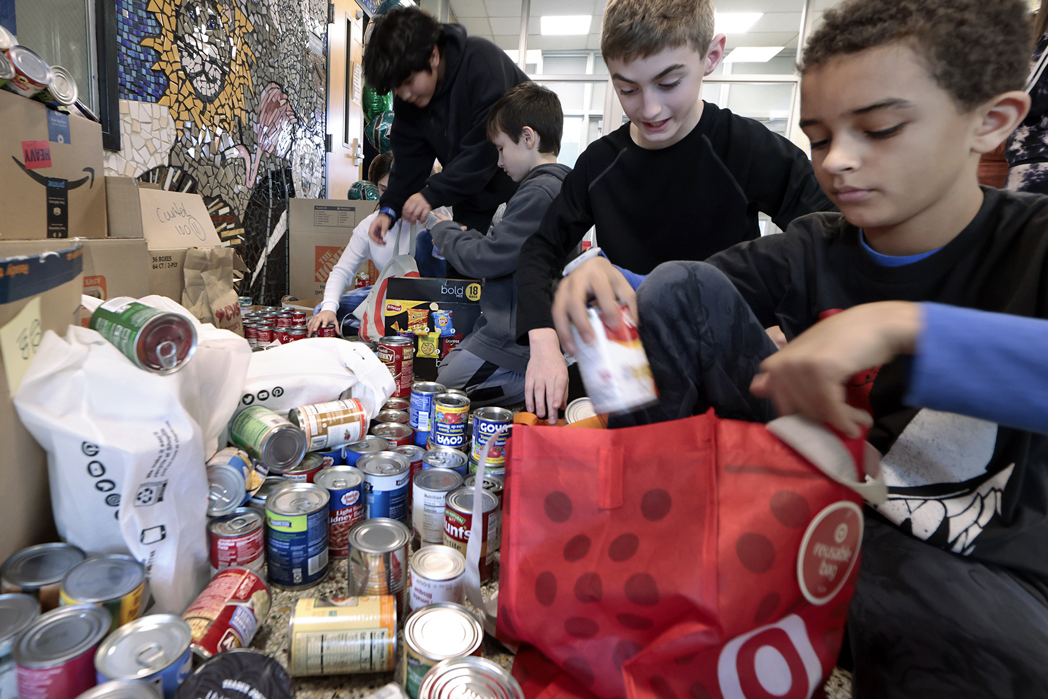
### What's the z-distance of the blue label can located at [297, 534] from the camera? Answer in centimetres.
67.9 cm

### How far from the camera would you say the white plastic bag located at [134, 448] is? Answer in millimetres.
580 mm

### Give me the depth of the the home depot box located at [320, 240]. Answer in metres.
2.139 m

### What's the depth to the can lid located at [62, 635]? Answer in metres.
0.512 m

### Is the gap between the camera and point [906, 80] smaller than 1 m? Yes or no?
yes

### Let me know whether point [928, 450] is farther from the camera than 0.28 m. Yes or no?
yes

